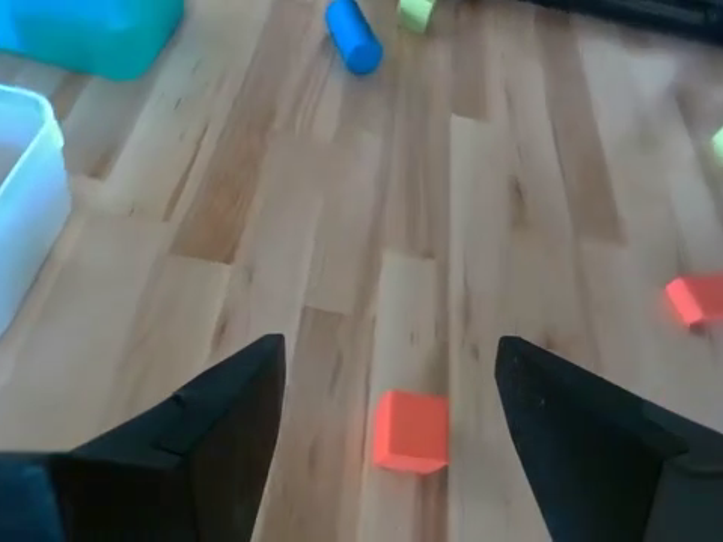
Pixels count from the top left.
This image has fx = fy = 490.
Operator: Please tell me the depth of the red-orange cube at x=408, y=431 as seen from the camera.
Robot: Approx. 0.227 meters.
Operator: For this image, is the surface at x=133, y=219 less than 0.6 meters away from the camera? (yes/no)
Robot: Yes.
